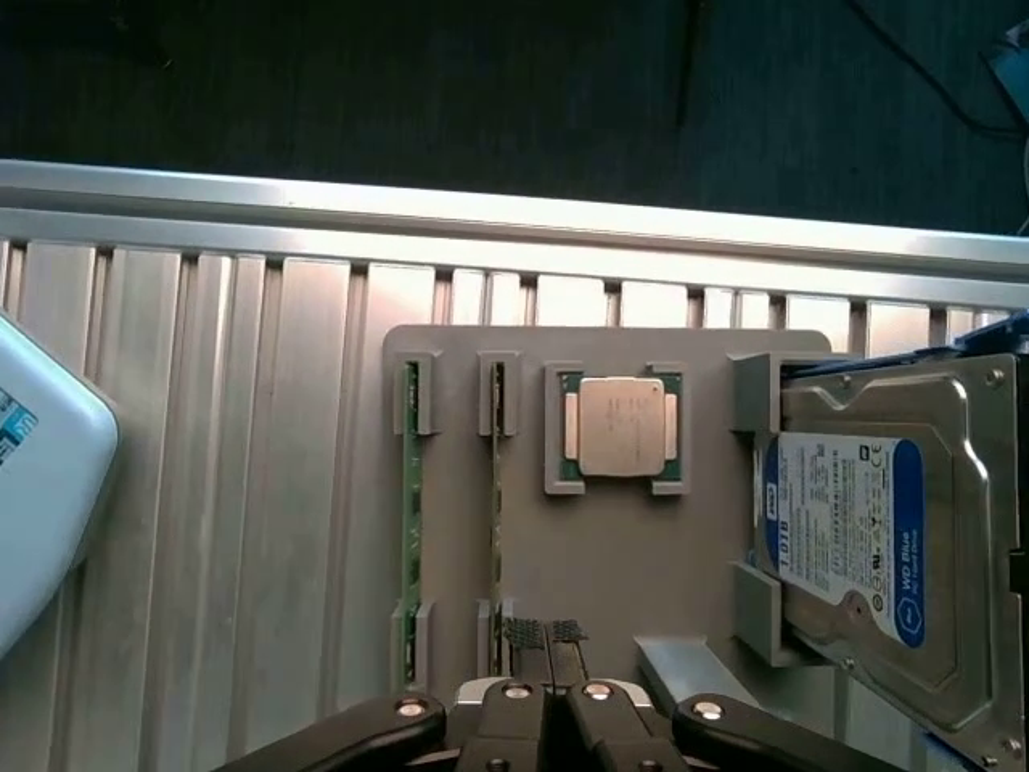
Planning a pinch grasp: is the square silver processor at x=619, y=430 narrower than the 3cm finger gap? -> no
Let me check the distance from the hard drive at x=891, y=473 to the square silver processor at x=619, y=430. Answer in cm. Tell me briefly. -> Somewhere around 11.1cm.
